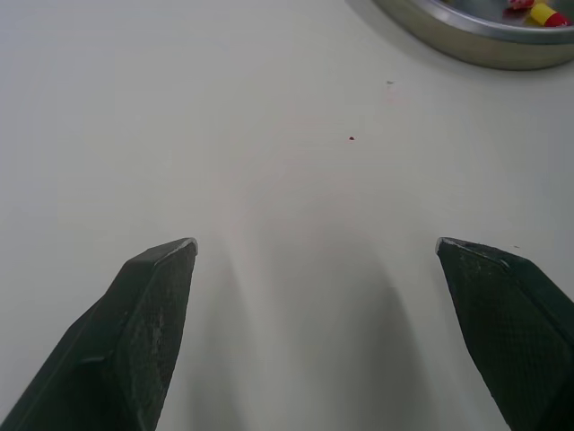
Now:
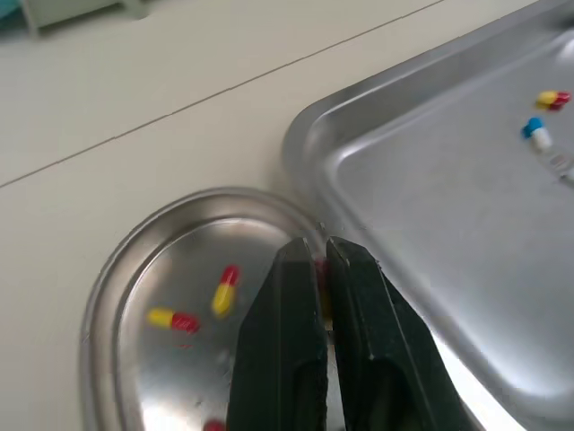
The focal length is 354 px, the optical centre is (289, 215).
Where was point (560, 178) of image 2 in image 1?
out of view
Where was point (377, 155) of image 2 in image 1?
out of view
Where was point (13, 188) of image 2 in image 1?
out of view
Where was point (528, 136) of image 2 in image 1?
out of view
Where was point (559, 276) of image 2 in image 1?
out of view
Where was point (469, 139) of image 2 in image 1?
out of view
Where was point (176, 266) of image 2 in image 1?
out of view
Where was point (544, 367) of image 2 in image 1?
out of view
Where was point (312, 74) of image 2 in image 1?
out of view
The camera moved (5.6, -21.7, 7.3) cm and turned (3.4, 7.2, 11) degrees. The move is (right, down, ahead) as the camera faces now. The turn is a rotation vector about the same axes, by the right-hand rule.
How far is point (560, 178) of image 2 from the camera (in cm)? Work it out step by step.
Same point in image 1: out of view, so can't triangulate
Estimated depth ≈ 20.7 cm
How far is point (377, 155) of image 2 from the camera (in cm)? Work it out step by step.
Same point in image 1: out of view, so can't triangulate
Estimated depth ≈ 21.4 cm
